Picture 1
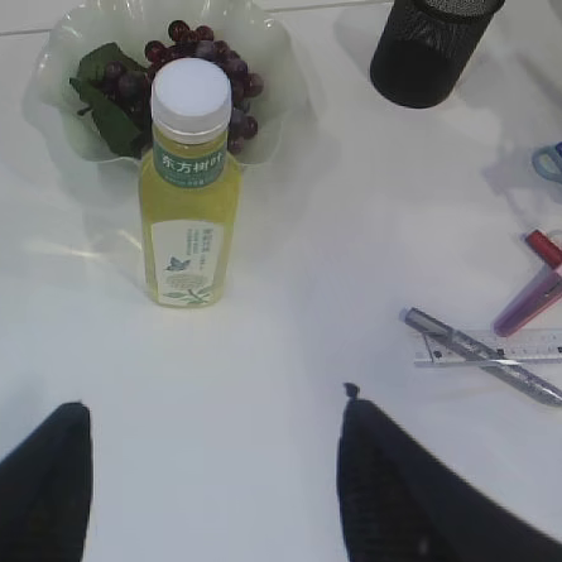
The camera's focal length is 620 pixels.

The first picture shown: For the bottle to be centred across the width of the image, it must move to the right.
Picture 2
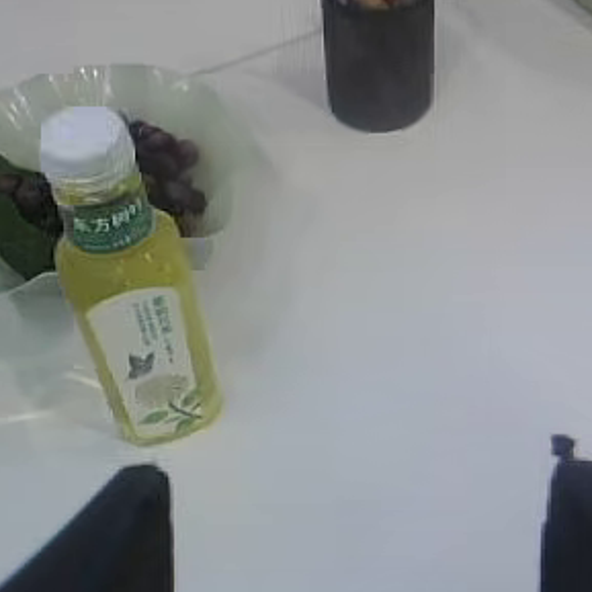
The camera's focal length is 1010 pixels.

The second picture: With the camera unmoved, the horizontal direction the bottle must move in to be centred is right.
